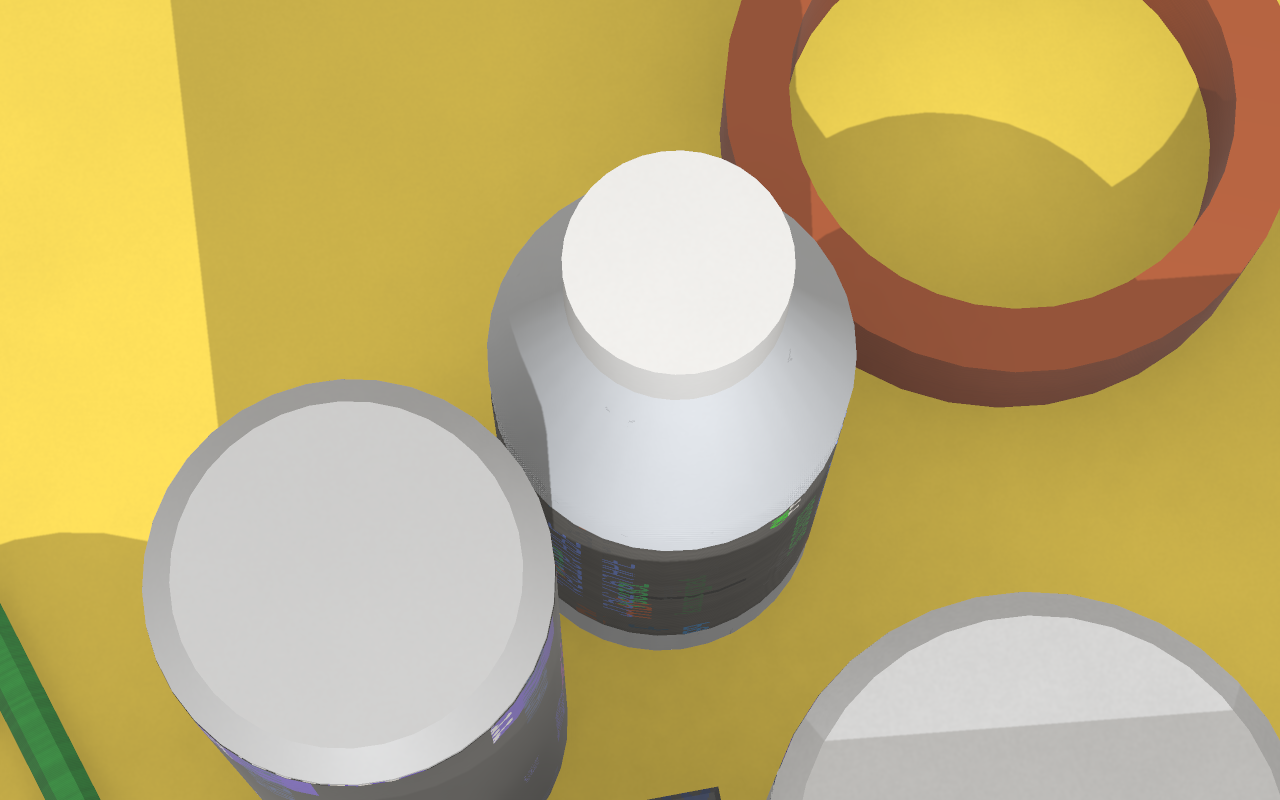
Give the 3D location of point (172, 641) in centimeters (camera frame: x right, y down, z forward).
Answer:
(-5.9, 3.1, 39.6)

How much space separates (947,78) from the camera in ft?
1.828

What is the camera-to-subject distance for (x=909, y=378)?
53.5cm

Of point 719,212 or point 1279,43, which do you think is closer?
point 719,212

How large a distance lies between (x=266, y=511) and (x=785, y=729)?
6.03 inches

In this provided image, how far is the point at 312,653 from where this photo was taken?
395 mm

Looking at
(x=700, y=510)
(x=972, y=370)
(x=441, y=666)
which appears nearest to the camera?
(x=441, y=666)

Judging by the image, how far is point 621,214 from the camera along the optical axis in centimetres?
40.2

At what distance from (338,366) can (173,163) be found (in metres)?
0.048

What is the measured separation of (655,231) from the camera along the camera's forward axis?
1.317 feet

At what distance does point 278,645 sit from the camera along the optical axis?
1.296 feet

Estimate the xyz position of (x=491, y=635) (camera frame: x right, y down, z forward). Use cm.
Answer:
(-1.9, 3.0, 39.6)

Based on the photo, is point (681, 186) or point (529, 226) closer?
point (681, 186)

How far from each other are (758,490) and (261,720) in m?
0.081

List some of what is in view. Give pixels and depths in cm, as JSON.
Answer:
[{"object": "bottle", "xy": [672, 395], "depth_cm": 40.7}]

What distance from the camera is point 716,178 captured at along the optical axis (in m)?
0.403

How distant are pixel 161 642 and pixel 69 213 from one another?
16.9 cm

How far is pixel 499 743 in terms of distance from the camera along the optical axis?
415 millimetres
